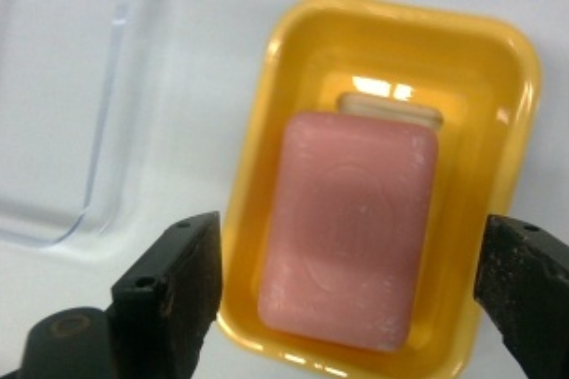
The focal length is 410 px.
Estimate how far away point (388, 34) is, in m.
0.141
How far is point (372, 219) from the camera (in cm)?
13.1
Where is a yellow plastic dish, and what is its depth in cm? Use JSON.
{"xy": [448, 60], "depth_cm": 14.5}
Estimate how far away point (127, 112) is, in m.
0.192
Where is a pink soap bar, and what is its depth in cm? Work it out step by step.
Position in the image: (357, 163)
Edges: (330, 340), (364, 117)
Span in the image = sqrt((364 - 330)**2 + (340 - 117)**2) = 226 px
Actual span ~ 7.5 cm
Distance = focal length * actual span / span in the image = 410 * 7.5 / 226 = 13.6 cm
